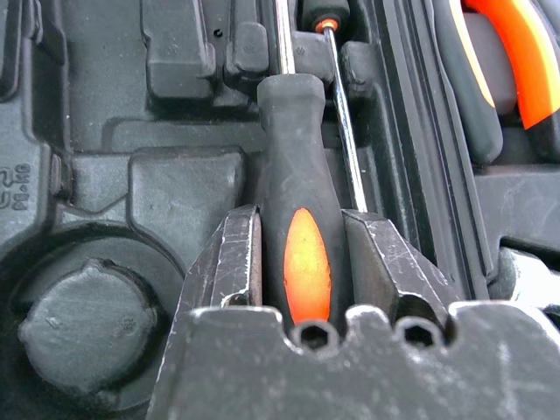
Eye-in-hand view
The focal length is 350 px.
Looking through the camera, the screwdriver at pixel (302,228) is about 82 mm away.
Looking through the camera, point (269,286) is about 80 mm away.
Looking through the camera, point (43,286) is about 95 mm away.
Looking through the camera, point (455,371) is about 45 mm away.
Looking through the camera, point (346,168) is about 123 mm away.
